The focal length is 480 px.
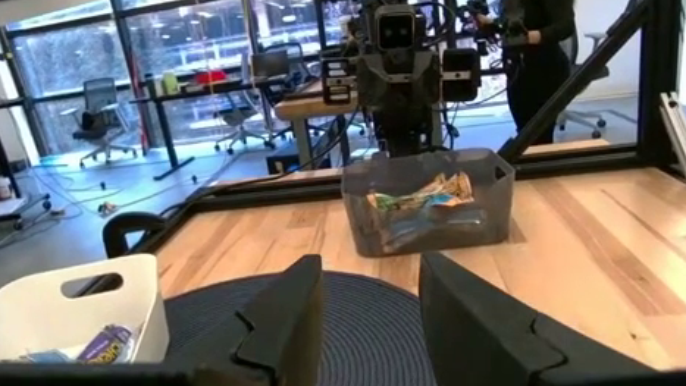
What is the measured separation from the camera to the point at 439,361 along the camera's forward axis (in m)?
0.092

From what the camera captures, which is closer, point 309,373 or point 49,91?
point 309,373

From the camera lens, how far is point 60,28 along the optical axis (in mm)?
4561

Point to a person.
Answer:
[535, 6]

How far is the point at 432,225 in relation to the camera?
21.64 inches

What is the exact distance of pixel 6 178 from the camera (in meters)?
3.871

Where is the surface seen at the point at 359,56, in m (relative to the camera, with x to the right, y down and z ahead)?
(0.019, -0.161, 0.564)

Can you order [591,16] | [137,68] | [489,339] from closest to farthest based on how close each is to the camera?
1. [489,339]
2. [591,16]
3. [137,68]

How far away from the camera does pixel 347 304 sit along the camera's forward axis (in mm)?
468

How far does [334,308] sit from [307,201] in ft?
1.144

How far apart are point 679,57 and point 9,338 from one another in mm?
866

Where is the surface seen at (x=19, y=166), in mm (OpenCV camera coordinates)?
(-3185, -260, 4561)

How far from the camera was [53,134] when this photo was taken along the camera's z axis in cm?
481.7

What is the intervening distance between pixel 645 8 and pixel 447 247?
444mm

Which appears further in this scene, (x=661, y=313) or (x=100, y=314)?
(x=100, y=314)

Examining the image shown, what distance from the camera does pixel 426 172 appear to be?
0.628 m

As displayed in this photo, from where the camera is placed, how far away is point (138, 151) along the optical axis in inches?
188.11

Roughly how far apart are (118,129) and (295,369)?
16.914ft
